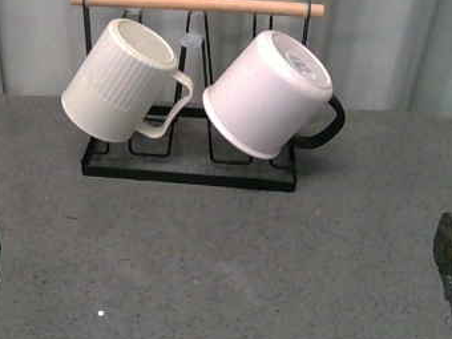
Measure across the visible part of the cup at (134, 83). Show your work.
Physical size ≈ 11.3 cm
Endpoints: (98, 137), (163, 40)
Apparent size = √((163 - 98)² + (137 - 40)²) = 117 px
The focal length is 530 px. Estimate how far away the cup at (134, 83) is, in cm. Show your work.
Distance = focal length × physical size / apparent size = 530 × 11.3 / 117 = 51.2 cm
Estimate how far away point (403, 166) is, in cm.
58.1
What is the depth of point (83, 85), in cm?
50.3
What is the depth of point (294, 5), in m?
0.503
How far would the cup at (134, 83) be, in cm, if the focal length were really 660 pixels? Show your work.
Distance = focal length × physical size / apparent size = 660 × 11.3 / 117 = 63.7 cm
